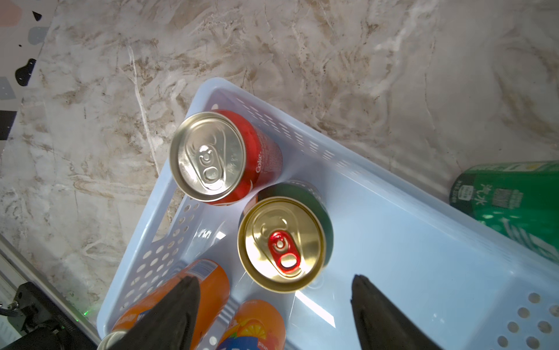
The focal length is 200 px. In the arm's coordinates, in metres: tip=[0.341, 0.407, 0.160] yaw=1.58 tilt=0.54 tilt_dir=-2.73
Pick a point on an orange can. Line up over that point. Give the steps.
Orange can: at (255, 331)
Spot straight below the gripper: (285, 265)
Offset right in the picture ≈ -0.040 m
Offset up in the picture ≈ -0.084 m
Picture right, in the arm's axes = (cos(yaw), sin(yaw)) = (cos(1.58), sin(1.58)) = (-0.009, 1.000)
Picture up, in the arm's axes = (-sin(yaw), cos(yaw)) = (-1.000, -0.009)
Move = offset right * picture right + offset up * picture up = -0.040 * (-0.009, 1.000) + (-0.084) * (-1.000, -0.009) = (0.084, -0.039) m
Target = tip + move = (0.341, 0.407) + (0.084, -0.039) = (0.425, 0.368) m
Distance to move = sqrt(0.084^2 + (-0.039)^2) = 0.093 m
Lined up already (within 0.02 m)? 0.093 >= 0.02, so no
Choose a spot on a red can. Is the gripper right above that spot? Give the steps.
Red can: at (226, 159)
Spot straight below the gripper: (285, 265)
Offset right in the picture ≈ -0.039 m
Offset up in the picture ≈ 0.060 m
Picture right, in the arm's axes = (cos(yaw), sin(yaw)) = (cos(1.58), sin(1.58)) = (-0.009, 1.000)
Picture up, in the arm's axes = (-sin(yaw), cos(yaw)) = (-1.000, -0.009)
Move = offset right * picture right + offset up * picture up = -0.039 * (-0.009, 1.000) + 0.060 * (-1.000, -0.009) = (-0.060, -0.040) m
Target = tip + move = (0.341, 0.407) + (-0.060, -0.040) = (0.281, 0.367) m
Distance to move = sqrt((-0.060)^2 + (-0.040)^2) = 0.072 m
Lined up (within 0.02 m)? 0.072 >= 0.02, so no
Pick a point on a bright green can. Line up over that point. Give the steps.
Bright green can: at (507, 194)
Spot straight below the gripper: (285, 265)
Offset right in the picture ≈ 0.149 m
Offset up in the picture ≈ 0.040 m
Picture right, in the arm's axes = (cos(yaw), sin(yaw)) = (cos(1.58), sin(1.58)) = (-0.009, 1.000)
Picture up, in the arm's axes = (-sin(yaw), cos(yaw)) = (-1.000, -0.009)
Move = offset right * picture right + offset up * picture up = 0.149 * (-0.009, 1.000) + 0.040 * (-1.000, -0.009) = (-0.041, 0.149) m
Target = tip + move = (0.341, 0.407) + (-0.041, 0.149) = (0.300, 0.556) m
Distance to move = sqrt((-0.041)^2 + 0.149^2) = 0.155 m
Lined up already (within 0.02 m)? 0.155 >= 0.02, so no
